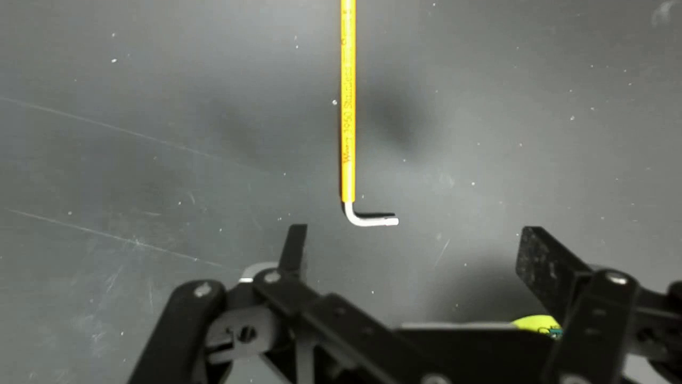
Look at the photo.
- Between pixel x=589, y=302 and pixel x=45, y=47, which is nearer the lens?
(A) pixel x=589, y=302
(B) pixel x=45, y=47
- (A) pixel x=589, y=302
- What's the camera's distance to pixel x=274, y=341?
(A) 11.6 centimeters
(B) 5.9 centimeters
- (A) 11.6 centimeters
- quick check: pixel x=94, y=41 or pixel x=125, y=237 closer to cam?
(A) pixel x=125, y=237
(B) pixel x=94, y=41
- (B) pixel x=94, y=41
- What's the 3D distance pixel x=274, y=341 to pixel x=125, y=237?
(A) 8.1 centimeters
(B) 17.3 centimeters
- (B) 17.3 centimeters
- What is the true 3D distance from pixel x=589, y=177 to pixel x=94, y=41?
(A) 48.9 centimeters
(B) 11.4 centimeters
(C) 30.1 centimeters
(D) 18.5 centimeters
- (C) 30.1 centimeters
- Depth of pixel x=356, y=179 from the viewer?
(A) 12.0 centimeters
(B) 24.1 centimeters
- (B) 24.1 centimeters
